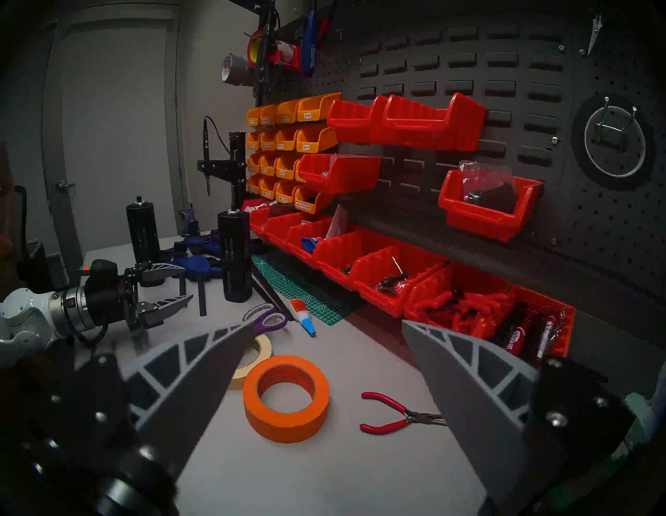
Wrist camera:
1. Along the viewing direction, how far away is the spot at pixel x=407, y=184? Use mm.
About 526 millimeters.
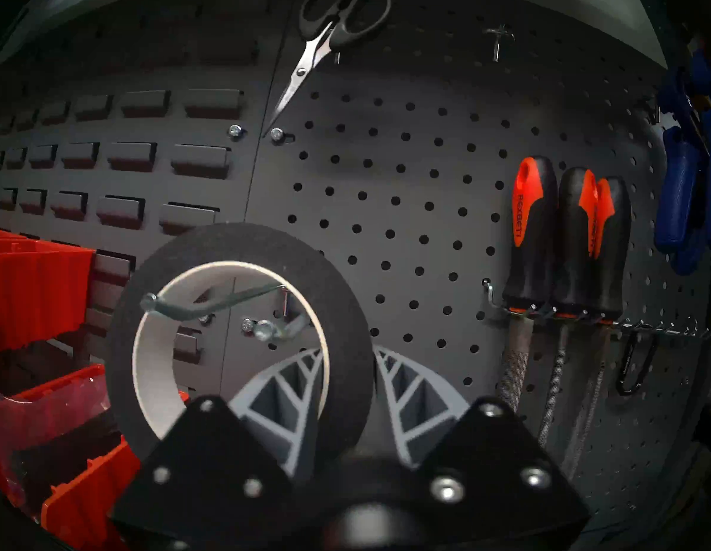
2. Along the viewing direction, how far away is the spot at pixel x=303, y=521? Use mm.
About 46 millimeters.
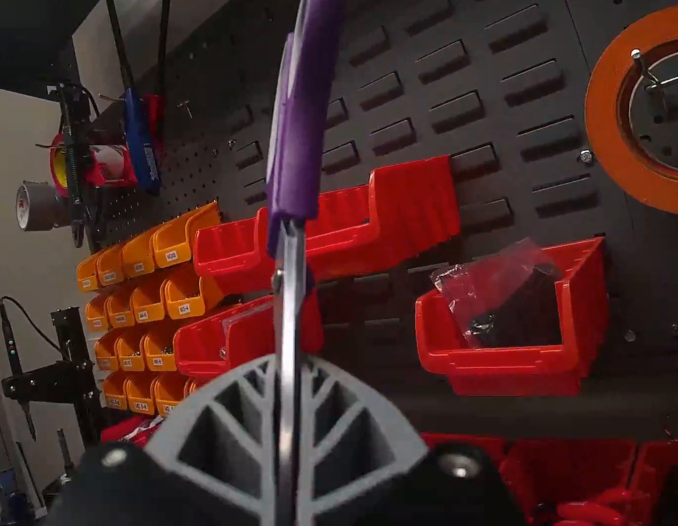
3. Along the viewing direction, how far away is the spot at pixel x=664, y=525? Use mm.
About 299 millimeters.
